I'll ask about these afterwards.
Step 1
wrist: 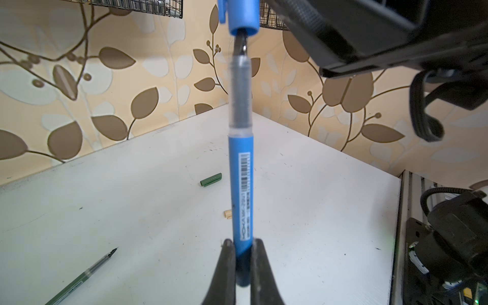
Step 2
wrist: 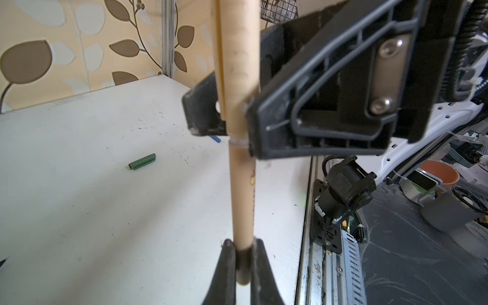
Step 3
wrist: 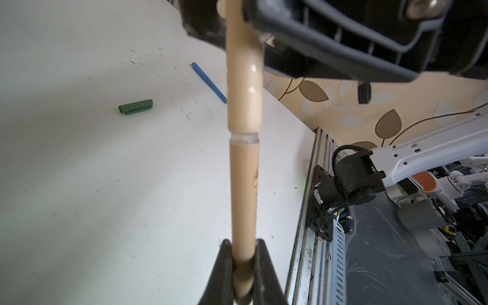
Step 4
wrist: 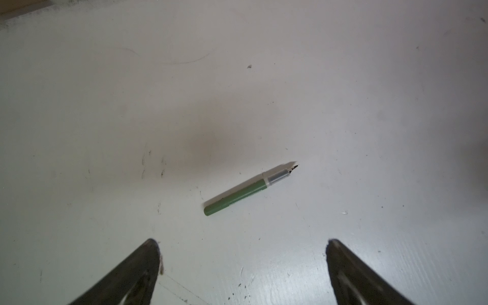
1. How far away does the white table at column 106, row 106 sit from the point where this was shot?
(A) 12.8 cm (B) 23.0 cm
(B)
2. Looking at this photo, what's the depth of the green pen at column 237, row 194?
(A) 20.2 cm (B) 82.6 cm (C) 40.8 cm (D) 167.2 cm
(A)
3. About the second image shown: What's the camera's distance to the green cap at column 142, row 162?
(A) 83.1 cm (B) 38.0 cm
(B)
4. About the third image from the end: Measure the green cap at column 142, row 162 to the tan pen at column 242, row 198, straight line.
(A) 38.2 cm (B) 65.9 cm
(A)
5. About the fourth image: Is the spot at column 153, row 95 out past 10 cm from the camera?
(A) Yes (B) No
(A)
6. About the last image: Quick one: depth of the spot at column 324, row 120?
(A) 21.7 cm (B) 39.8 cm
(A)
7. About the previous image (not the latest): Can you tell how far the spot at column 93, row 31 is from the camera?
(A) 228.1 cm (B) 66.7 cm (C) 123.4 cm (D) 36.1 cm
(D)
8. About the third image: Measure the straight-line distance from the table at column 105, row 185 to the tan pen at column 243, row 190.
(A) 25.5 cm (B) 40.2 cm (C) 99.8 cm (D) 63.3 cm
(A)
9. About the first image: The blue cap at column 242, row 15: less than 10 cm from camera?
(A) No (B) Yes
(B)
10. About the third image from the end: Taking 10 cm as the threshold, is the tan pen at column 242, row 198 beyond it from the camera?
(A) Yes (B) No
(B)
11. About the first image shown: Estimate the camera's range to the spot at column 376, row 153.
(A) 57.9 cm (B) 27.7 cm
(A)
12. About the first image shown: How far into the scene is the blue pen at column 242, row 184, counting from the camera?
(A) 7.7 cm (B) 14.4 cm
(A)
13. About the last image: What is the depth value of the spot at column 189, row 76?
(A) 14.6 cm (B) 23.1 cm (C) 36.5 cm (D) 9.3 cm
(B)
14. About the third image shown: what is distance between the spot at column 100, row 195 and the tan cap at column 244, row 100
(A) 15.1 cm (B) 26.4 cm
(B)
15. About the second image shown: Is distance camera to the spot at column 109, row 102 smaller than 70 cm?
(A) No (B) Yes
(B)
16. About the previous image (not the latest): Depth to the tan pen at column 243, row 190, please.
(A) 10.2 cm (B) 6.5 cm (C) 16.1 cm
(B)
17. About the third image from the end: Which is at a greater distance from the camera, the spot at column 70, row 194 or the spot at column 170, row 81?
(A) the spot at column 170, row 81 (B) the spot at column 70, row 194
(A)
